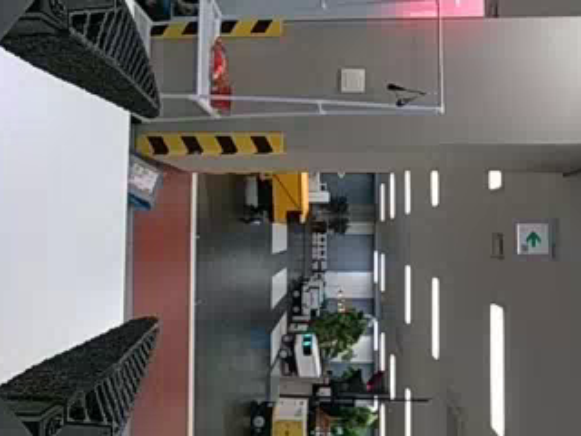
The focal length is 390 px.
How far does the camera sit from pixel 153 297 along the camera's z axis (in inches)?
102.56

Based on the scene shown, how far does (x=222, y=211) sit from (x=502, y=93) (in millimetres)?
2769

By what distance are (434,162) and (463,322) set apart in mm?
3207

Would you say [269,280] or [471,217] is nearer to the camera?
[471,217]

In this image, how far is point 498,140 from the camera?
1.928 m

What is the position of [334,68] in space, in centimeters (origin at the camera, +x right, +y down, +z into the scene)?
(23.9, -79.3, 206.4)

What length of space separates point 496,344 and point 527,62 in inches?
113.19

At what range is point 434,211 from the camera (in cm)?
639.3

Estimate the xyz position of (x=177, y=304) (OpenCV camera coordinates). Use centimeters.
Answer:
(-83.0, 63.8, 296.1)

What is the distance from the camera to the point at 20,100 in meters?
0.357

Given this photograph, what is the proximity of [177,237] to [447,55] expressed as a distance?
2.136 meters

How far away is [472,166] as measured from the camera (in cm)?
247.6

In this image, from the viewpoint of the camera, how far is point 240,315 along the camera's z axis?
4712mm

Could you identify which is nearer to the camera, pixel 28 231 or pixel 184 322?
pixel 28 231

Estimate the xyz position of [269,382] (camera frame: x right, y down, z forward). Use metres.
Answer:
(-0.332, 2.713, 6.511)

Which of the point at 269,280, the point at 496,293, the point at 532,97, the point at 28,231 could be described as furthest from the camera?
the point at 269,280

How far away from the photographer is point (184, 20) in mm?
2161

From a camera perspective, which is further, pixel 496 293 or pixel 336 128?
pixel 496 293

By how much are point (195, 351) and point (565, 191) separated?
3.075 metres

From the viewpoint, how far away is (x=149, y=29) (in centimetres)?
213.5

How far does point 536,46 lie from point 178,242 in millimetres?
2562

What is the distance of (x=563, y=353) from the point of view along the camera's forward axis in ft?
8.726

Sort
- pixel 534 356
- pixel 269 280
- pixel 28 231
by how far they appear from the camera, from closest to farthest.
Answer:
1. pixel 28 231
2. pixel 534 356
3. pixel 269 280
